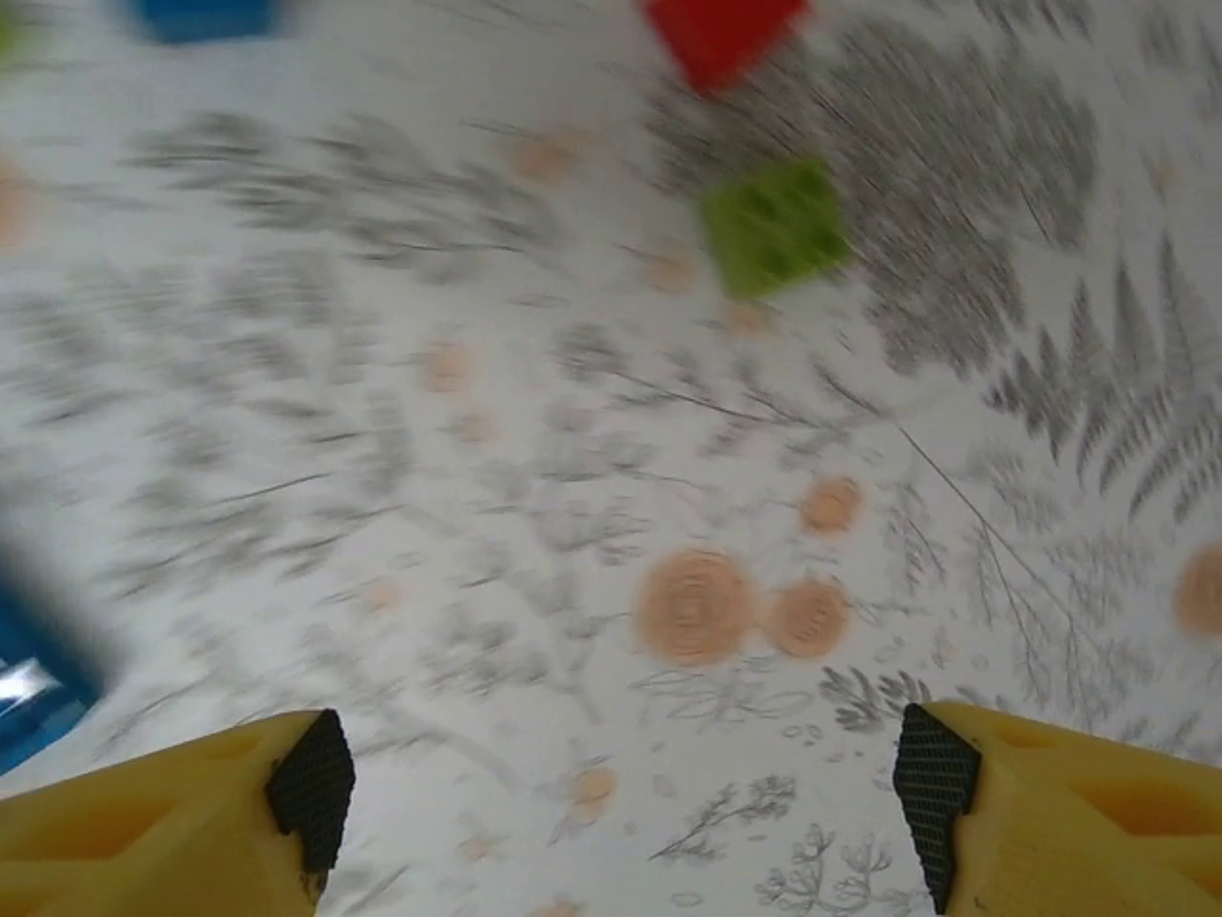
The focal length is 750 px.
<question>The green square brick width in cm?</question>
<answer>3.6 cm.</answer>
